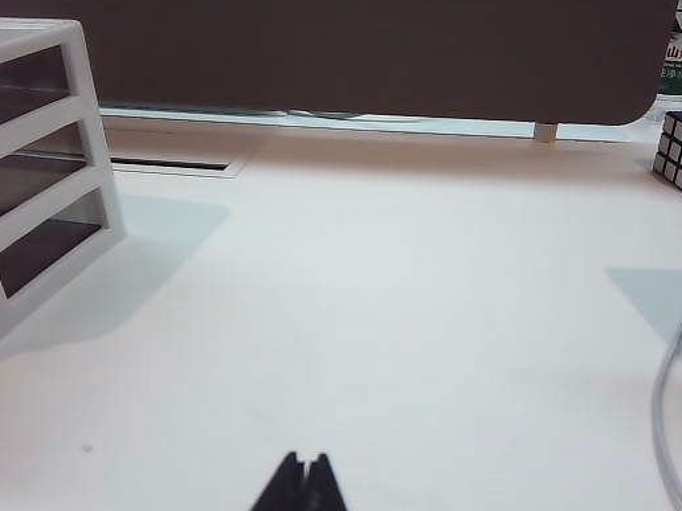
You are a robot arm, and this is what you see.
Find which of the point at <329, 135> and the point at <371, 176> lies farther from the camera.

the point at <329, 135>

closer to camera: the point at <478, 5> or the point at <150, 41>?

the point at <478, 5>

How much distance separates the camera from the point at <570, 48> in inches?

21.8 inches

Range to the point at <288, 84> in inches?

24.9 inches

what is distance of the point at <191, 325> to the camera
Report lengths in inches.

15.4 inches

